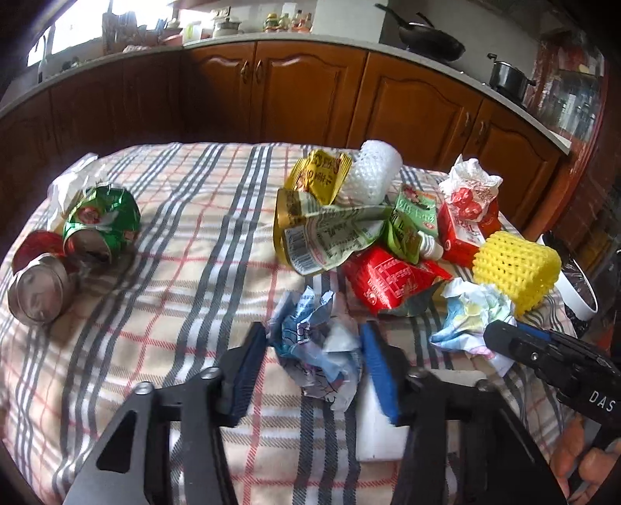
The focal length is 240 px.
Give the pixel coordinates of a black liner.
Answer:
[578, 291]

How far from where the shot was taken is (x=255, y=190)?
26.3 centimetres

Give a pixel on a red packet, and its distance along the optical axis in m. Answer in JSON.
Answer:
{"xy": [392, 280], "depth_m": 0.147}

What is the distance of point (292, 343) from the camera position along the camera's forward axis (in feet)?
0.36

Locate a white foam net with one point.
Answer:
(373, 175)

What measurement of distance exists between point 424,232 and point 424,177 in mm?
226

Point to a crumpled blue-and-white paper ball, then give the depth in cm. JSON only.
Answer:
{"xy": [318, 342], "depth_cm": 10.5}

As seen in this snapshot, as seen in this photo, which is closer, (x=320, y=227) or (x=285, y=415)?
(x=285, y=415)

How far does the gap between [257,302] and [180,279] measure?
6.5 centimetres

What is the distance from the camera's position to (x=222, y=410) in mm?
61

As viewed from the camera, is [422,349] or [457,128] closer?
[422,349]

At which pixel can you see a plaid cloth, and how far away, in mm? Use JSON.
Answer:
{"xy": [186, 272], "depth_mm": 170}

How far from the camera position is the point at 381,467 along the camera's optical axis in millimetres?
95

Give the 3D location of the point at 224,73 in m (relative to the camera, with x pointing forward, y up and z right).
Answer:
(0.761, 0.840, -0.399)

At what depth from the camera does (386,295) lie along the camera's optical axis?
0.469ft

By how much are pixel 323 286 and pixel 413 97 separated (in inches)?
33.89

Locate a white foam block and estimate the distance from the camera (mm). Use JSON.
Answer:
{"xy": [377, 424], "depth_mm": 90}

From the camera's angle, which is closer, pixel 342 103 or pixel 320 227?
pixel 320 227

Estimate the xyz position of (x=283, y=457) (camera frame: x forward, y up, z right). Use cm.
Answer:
(9.4, -9.9, -1.6)

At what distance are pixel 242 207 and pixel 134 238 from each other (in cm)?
11.7

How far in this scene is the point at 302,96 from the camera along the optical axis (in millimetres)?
785

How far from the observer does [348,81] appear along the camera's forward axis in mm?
699

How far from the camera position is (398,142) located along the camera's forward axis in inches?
31.93
